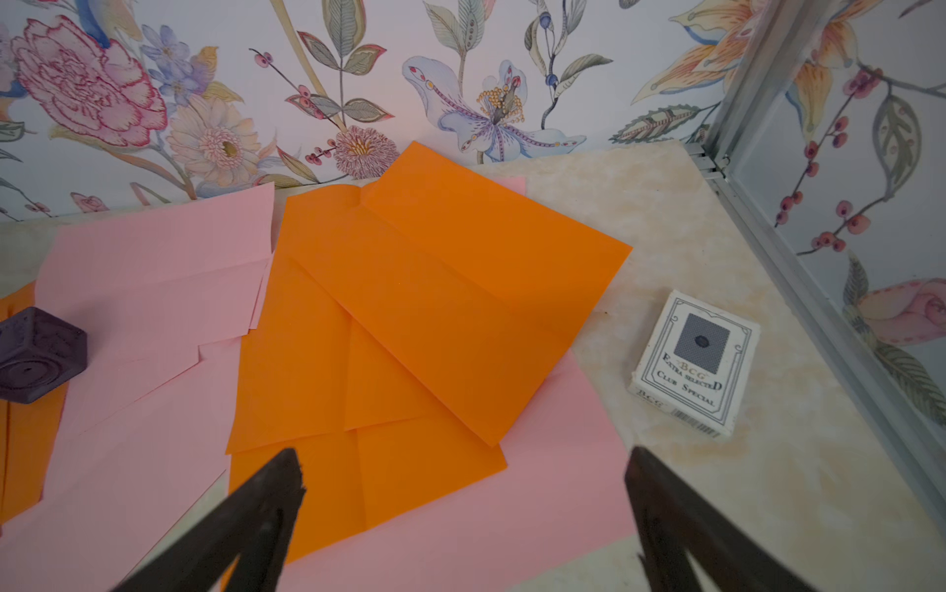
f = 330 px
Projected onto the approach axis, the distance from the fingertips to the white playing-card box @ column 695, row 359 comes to 140 mm.
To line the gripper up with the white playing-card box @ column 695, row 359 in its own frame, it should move 176 mm to the right and 72 mm down.
